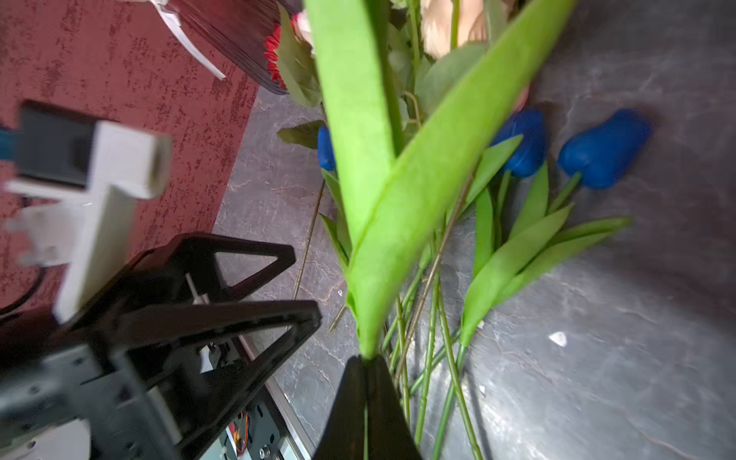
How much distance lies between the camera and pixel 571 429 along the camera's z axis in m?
0.160

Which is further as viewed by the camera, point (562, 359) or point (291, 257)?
point (291, 257)

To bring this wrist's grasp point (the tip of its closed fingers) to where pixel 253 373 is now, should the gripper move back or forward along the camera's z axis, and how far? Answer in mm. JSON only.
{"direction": "forward", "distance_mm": 32}

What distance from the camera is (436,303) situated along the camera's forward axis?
21.5 cm

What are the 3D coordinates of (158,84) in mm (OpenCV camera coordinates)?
(-329, -209, 413)

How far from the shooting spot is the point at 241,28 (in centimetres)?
30.0

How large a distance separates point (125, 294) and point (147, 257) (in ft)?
0.121

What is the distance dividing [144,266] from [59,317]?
0.042 m

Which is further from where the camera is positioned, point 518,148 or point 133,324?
point 518,148

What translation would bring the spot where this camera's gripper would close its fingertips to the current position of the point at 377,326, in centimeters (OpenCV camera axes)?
(0.4, -2.0, -1.1)

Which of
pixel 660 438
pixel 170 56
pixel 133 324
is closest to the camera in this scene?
pixel 133 324

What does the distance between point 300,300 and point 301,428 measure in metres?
0.247

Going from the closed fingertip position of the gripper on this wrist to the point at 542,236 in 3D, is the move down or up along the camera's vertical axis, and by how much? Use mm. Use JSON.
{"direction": "up", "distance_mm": 44}

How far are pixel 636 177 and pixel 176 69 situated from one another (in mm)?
578

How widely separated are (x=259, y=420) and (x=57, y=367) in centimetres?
29.0

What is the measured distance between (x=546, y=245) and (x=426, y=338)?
0.377 feet

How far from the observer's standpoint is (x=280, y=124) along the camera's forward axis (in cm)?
39.7

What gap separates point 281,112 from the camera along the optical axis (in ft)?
1.313

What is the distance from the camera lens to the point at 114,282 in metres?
0.137

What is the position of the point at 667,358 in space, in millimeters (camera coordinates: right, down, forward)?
(165, 68, 140)

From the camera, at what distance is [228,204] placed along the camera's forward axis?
0.472m

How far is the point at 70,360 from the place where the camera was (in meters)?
0.099

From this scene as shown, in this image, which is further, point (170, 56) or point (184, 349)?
point (170, 56)

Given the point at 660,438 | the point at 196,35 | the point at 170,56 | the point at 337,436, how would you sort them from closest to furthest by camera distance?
the point at 337,436
the point at 660,438
the point at 196,35
the point at 170,56

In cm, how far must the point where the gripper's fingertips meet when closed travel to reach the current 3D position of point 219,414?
7.5

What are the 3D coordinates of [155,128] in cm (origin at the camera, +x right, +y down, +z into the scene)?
(-34.7, -15.1, 43.2)

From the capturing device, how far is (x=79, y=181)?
11.3 cm
